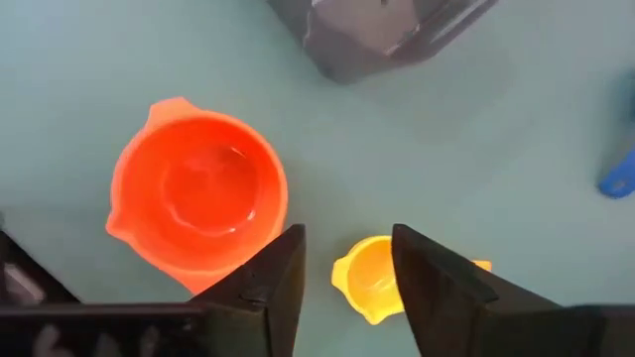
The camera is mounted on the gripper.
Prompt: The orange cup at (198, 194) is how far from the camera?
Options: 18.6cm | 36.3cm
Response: 18.6cm

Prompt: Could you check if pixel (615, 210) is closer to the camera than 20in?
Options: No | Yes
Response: Yes

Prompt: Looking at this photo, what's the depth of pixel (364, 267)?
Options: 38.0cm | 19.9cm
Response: 19.9cm

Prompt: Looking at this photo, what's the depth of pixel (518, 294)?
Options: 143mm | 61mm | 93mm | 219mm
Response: 61mm

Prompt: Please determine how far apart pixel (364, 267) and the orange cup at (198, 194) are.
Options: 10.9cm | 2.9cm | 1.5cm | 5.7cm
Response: 10.9cm

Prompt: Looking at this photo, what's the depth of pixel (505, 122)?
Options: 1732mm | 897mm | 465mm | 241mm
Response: 241mm

